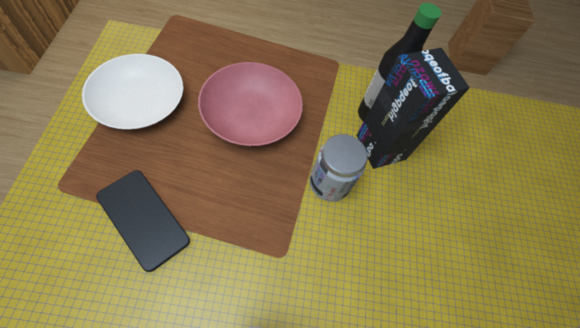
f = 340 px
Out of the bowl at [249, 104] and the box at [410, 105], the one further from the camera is the bowl.
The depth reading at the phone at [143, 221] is 496 mm.
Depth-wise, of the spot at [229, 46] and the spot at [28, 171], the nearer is the spot at [28, 171].
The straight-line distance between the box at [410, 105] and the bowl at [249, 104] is 292 mm.
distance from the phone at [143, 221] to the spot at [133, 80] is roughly 274 mm
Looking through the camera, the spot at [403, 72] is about 444 mm away.
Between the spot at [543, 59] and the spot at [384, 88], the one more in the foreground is the spot at [384, 88].
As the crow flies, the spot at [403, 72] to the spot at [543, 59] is 1738 mm.
